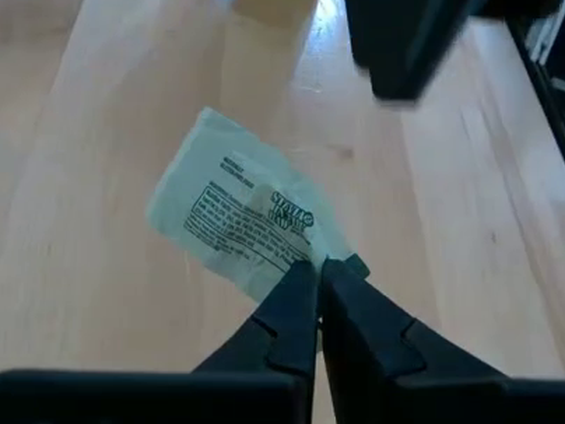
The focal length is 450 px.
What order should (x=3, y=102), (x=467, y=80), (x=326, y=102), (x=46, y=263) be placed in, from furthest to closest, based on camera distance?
(x=467, y=80)
(x=326, y=102)
(x=3, y=102)
(x=46, y=263)

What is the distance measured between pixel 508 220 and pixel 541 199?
57mm

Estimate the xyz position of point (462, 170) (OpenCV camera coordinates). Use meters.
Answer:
(0.138, -0.033, 0.356)

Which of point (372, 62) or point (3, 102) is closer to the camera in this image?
point (372, 62)

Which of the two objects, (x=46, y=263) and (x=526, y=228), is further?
(x=526, y=228)

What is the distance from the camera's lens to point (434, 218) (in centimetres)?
31.5

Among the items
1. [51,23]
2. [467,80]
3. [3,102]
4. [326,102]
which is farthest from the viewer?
[467,80]

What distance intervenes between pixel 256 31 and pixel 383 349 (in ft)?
1.014

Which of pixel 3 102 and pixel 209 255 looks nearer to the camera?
pixel 209 255

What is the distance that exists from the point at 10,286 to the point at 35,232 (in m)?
0.026

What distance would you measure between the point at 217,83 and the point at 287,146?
0.061 meters

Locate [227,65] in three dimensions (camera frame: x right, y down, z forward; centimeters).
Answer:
(-3.8, -9.9, 30.1)

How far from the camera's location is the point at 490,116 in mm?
412

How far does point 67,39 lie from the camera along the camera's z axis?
0.255 m

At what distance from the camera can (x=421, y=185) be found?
32.6 centimetres

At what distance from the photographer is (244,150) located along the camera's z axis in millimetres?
108

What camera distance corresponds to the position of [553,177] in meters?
0.408

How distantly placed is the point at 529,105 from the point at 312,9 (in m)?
0.243

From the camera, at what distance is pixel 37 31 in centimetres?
24.9

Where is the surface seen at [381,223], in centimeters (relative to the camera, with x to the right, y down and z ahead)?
(6.2, 0.7, 29.2)

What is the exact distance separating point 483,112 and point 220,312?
1.042 ft

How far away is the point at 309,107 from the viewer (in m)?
0.316

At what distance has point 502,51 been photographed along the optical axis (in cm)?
49.1
